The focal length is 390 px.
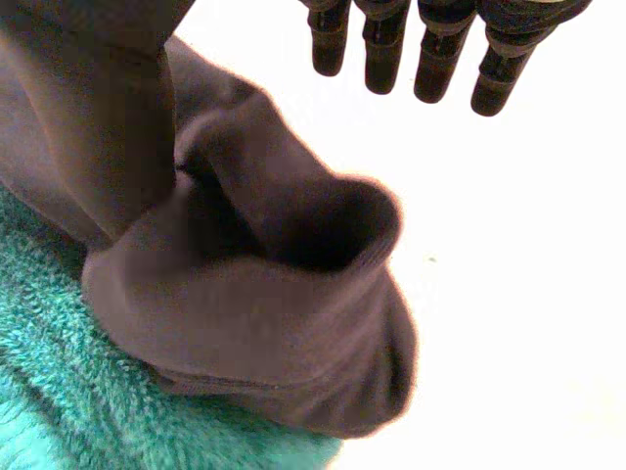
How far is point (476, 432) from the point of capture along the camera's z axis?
496 millimetres

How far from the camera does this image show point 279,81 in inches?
22.26

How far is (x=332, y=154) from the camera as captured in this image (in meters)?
0.548

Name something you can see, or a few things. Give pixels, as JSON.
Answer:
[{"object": "teal towel", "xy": [58, 392]}, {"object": "dark garment", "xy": [274, 324]}]

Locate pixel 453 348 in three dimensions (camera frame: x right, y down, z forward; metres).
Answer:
(0.190, 0.154, 0.508)

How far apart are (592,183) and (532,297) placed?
0.172 m

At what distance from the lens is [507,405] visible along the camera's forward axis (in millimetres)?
495

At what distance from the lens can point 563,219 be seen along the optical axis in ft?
1.670

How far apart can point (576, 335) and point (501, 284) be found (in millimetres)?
113

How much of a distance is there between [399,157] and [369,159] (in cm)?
4.2

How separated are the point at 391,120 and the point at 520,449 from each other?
0.466 metres

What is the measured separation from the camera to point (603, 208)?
1.658 ft

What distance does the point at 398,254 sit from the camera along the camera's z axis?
20.73 inches

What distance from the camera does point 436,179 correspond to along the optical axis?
20.89 inches

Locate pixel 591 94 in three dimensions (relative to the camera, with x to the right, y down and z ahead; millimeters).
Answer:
(384, -187, 521)
